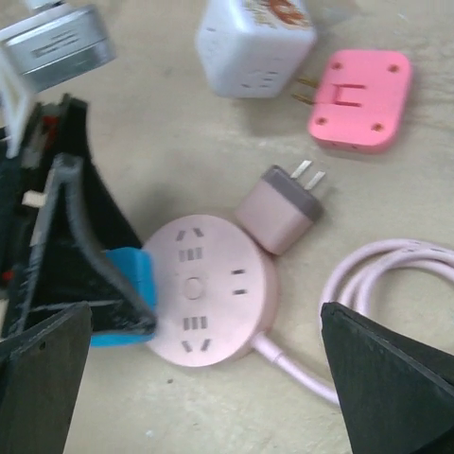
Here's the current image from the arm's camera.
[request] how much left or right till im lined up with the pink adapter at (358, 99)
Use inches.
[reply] About 3.8 in to the right, I think.
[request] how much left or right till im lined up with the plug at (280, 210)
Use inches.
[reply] About 1.8 in to the right, I think.
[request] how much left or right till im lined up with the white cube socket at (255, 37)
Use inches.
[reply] About 1.1 in to the right, I think.
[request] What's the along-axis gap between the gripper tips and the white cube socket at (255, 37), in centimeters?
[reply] Close to 16.6 cm.
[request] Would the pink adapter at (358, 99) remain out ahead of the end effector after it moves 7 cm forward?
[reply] yep
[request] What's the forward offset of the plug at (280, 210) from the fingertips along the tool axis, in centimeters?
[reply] 10.5 cm in the pointing direction.
